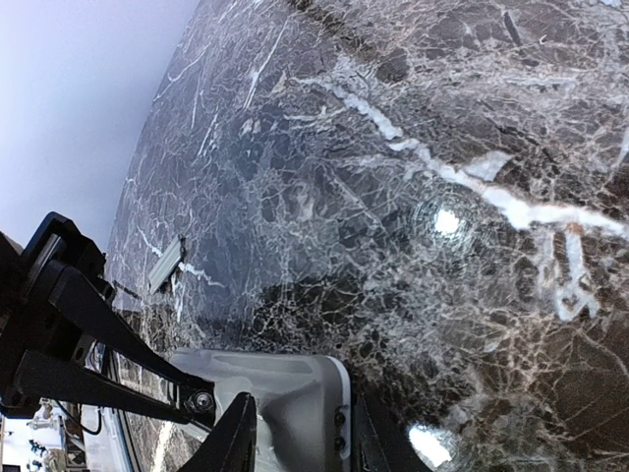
<question>What distance separates pixel 396,66 from the camera?
A) 6 cm
B) 12 cm</question>
<answer>B</answer>
<question>What distance separates pixel 437,371 from the camera?
A) 38 cm
B) 83 cm
C) 8 cm
D) 18 cm</question>
<answer>C</answer>
<question>What distance separates pixel 317,428 from the camera?
A) 9 cm
B) 6 cm</question>
<answer>A</answer>
<question>What distance separates pixel 497,417 from the camera?
A) 7 cm
B) 13 cm
C) 3 cm</question>
<answer>A</answer>
<question>What distance separates pixel 131,262 from the camera?
A) 39 cm
B) 81 cm
C) 56 cm
D) 27 cm</question>
<answer>A</answer>
